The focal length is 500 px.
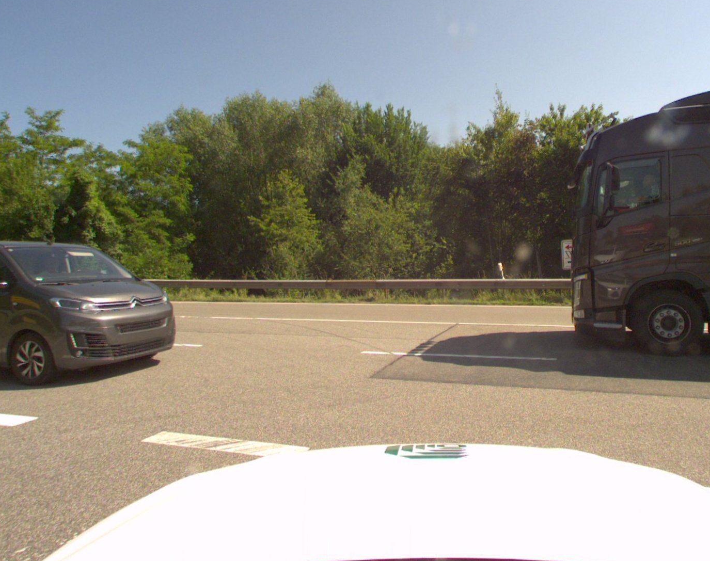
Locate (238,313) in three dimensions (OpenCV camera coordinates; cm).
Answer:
(-313, 89, 1464)

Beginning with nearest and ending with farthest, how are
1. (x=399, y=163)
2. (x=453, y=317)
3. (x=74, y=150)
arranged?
(x=453, y=317), (x=399, y=163), (x=74, y=150)

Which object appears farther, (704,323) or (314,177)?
(314,177)

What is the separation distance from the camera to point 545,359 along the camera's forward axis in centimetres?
687

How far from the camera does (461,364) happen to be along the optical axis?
697 cm

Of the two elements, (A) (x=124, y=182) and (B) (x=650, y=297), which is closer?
(B) (x=650, y=297)

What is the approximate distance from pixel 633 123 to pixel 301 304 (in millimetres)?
11828

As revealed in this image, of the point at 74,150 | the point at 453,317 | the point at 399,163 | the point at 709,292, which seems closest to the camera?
the point at 709,292

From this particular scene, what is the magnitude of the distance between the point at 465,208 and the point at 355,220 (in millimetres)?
6035

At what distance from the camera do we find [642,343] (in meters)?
7.26

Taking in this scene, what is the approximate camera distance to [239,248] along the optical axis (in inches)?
1488

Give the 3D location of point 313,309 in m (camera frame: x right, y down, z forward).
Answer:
(-1.10, 0.83, 14.91)

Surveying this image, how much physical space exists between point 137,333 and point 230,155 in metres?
29.4

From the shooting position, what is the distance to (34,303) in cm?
720

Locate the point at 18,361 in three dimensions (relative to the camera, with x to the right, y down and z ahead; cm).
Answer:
(-424, 100, 713)

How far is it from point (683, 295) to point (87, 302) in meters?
8.59

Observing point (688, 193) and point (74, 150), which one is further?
point (74, 150)

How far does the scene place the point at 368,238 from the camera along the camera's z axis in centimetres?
2595

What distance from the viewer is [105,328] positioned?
25.5 feet

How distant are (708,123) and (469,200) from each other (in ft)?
44.4

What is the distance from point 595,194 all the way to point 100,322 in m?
7.58

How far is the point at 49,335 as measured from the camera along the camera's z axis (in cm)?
716

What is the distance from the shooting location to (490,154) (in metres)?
19.3
